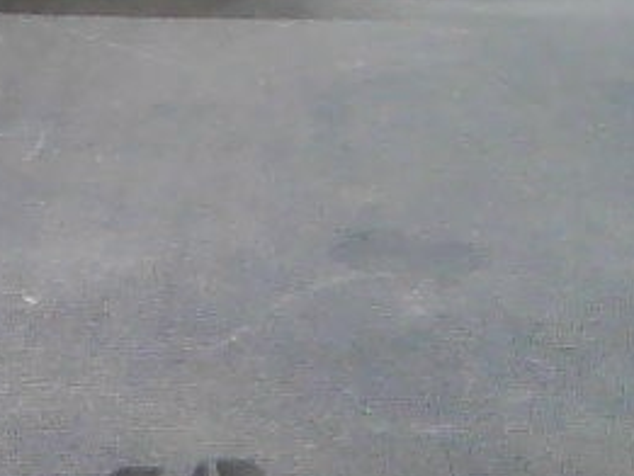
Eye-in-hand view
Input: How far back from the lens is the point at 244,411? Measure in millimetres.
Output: 427 mm
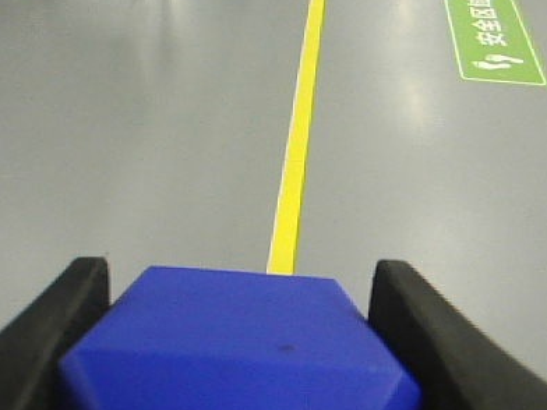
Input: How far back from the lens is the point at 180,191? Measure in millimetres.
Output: 1715 mm
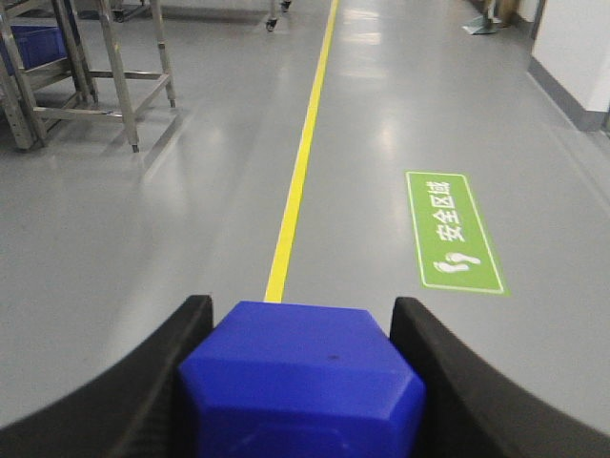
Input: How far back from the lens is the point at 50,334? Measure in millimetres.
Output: 1385 mm
